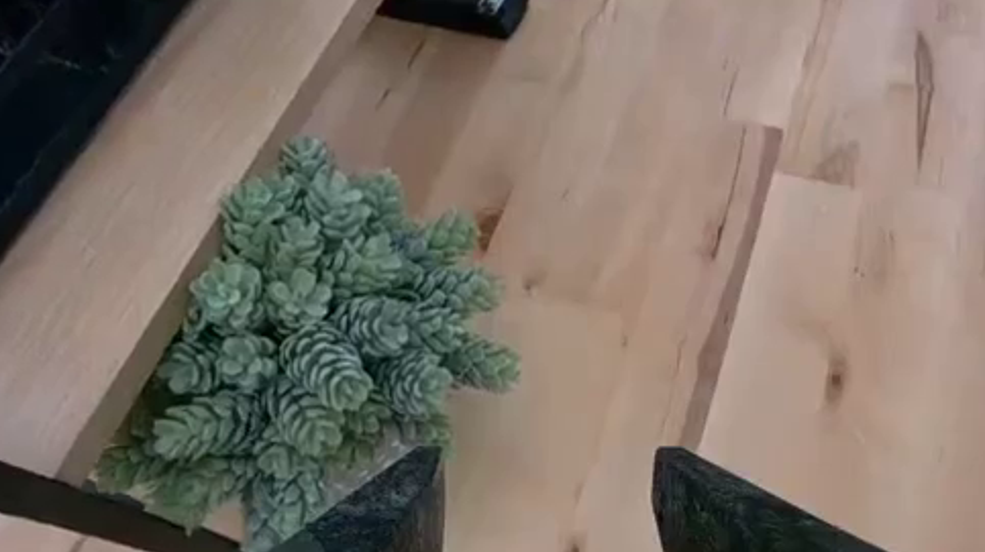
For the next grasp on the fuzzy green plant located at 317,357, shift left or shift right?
left
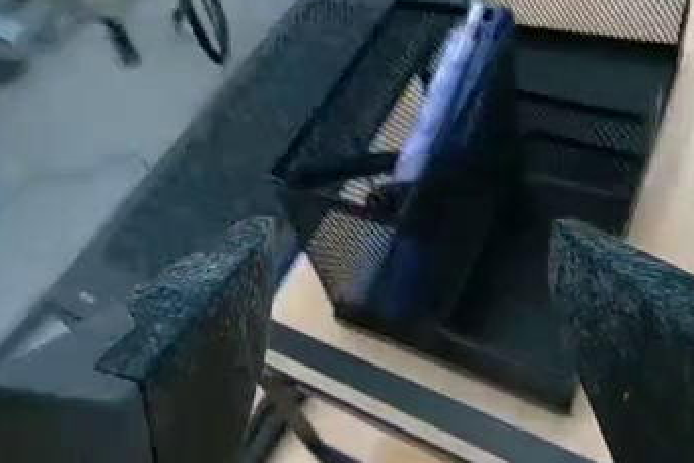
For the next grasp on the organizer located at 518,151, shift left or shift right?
right
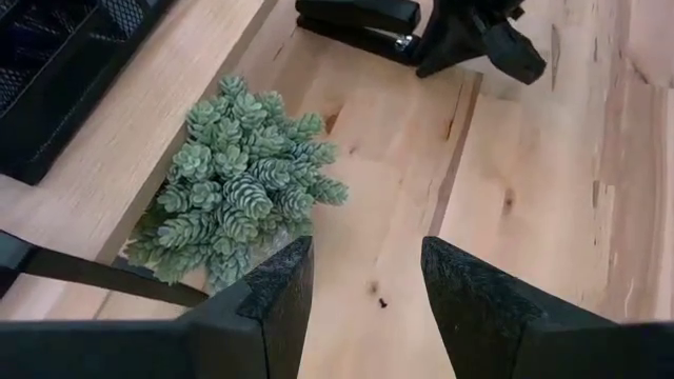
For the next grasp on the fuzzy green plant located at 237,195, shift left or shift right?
left
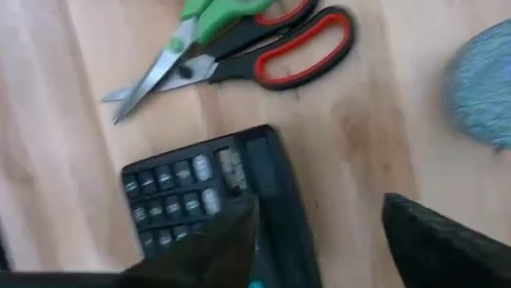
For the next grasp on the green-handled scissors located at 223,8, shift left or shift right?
left
